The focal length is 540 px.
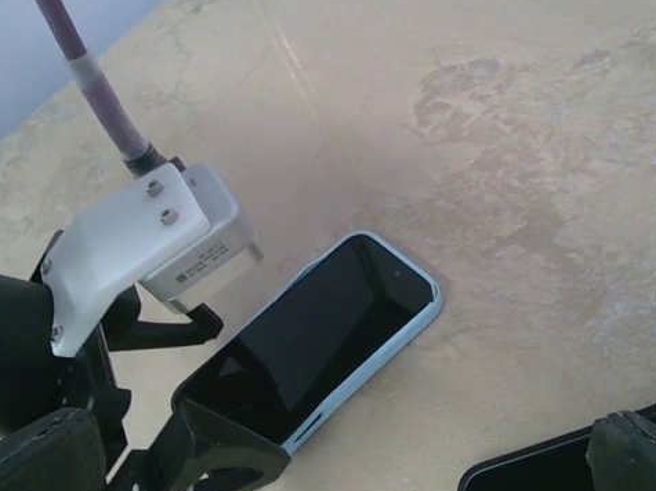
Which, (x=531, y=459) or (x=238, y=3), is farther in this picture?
(x=238, y=3)

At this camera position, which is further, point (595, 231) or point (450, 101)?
point (450, 101)

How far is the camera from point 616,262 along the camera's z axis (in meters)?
0.26

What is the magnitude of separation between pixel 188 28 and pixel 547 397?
55.1 centimetres

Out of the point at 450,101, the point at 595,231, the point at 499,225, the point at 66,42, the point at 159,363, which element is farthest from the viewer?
the point at 450,101

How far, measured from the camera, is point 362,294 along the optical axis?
294 millimetres

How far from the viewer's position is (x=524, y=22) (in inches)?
15.52

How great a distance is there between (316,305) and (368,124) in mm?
157

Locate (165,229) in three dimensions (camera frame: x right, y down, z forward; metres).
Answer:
(-0.053, -0.005, 0.179)

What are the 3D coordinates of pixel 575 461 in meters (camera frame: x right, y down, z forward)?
(0.097, 0.085, 0.208)

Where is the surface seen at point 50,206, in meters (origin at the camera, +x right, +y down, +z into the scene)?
(-0.254, -0.036, 0.500)

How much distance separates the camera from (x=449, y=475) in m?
0.23

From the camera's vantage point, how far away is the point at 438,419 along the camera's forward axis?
9.83 inches

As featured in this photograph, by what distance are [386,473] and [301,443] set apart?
0.154 ft

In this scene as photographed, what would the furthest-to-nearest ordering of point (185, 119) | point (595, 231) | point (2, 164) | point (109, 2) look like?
point (109, 2) → point (2, 164) → point (185, 119) → point (595, 231)

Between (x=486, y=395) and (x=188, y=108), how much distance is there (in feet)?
1.26

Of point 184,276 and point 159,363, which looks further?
point 159,363

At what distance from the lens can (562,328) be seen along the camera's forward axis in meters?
0.25

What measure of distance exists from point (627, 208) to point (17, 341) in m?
0.28

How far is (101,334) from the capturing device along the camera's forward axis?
0.20 meters

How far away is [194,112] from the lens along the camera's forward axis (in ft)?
1.64

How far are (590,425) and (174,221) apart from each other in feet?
0.59

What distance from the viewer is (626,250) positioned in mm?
262
